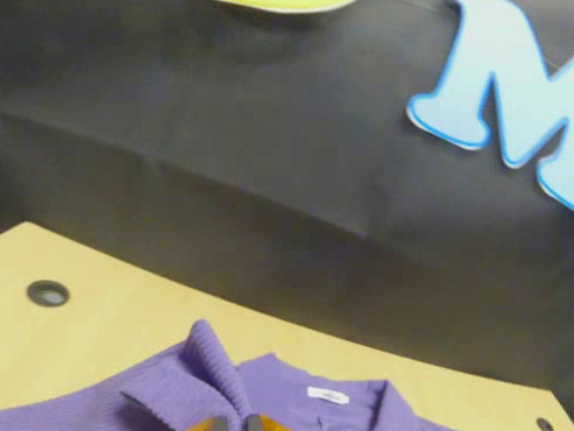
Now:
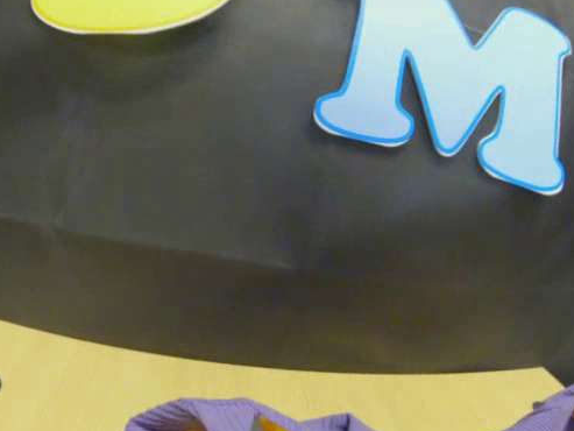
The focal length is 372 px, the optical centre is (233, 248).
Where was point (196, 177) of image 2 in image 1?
[298, 142]
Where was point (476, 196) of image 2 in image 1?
[531, 207]
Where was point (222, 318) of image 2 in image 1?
[289, 273]
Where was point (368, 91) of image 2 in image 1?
[455, 98]
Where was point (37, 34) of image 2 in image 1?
out of view
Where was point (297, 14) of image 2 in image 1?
[405, 22]
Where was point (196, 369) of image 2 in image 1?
[253, 319]
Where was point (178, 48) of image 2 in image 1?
[299, 29]
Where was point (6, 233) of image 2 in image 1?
[105, 162]
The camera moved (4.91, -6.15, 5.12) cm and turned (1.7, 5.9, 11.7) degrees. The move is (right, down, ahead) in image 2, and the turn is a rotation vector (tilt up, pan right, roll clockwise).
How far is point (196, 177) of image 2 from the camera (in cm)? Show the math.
In image 1: (298, 142)
Lens distortion: too large to triangulate
Estimated depth ~ 43.4 cm
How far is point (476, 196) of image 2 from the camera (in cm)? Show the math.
In image 1: (531, 207)
Lens distortion: too large to triangulate
Estimated depth ~ 42.4 cm
